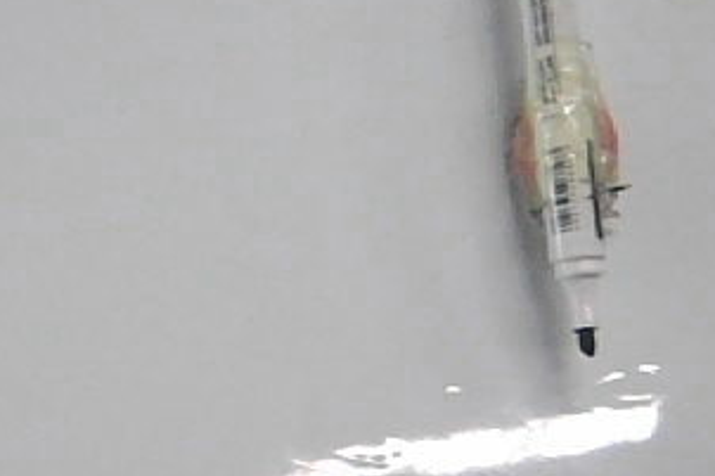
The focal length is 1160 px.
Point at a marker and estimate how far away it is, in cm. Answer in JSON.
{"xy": [564, 131], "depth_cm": 32.6}
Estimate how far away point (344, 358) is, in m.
0.334
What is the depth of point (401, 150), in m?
0.343
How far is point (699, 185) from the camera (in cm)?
34.2
